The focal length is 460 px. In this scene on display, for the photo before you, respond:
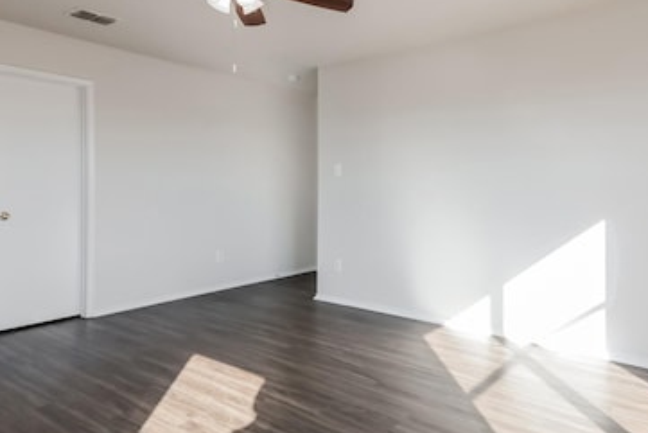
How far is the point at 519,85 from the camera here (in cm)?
337

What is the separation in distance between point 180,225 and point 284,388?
275 cm

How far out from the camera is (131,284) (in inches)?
187

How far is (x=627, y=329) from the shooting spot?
9.42ft

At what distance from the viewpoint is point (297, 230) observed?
246 inches

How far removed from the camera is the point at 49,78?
418 cm

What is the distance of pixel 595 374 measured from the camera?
2.79 meters

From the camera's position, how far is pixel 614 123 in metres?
2.87

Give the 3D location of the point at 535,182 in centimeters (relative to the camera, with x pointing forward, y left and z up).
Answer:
(330, -162, 26)

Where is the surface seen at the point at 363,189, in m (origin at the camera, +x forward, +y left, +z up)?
(4.56, -0.43, 0.27)

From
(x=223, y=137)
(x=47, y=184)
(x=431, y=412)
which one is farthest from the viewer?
(x=223, y=137)

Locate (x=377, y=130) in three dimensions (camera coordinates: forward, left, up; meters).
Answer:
(4.41, -0.55, 0.84)

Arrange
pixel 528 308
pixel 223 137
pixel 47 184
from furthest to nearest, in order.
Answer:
pixel 223 137, pixel 47 184, pixel 528 308

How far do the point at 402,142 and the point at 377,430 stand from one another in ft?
8.63

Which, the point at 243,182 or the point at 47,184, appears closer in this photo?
the point at 47,184

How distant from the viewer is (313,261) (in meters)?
6.50

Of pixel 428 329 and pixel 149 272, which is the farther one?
pixel 149 272

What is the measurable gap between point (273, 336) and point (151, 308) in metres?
1.57

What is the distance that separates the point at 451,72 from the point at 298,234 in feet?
10.5

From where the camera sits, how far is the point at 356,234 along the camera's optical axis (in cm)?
465

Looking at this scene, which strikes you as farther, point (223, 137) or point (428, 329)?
point (223, 137)

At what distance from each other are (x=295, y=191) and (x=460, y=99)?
2.93 meters

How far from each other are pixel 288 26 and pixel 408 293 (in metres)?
2.54
